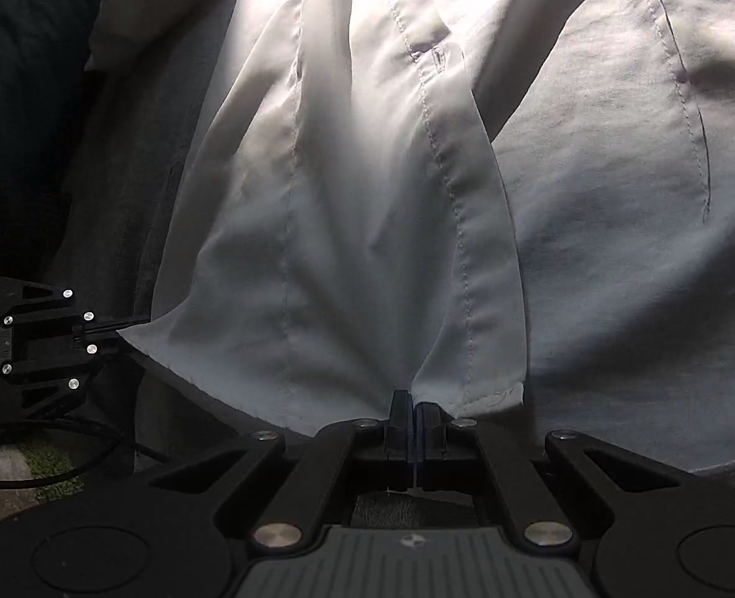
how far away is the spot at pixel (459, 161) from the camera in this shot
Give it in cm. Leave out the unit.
16.3

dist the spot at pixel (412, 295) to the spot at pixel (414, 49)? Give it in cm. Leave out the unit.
11.0

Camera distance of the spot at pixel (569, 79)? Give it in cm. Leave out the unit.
14.1

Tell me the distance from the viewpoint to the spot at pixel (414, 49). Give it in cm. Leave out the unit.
18.4

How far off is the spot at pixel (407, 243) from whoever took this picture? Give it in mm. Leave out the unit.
170

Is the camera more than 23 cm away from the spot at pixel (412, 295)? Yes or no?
no

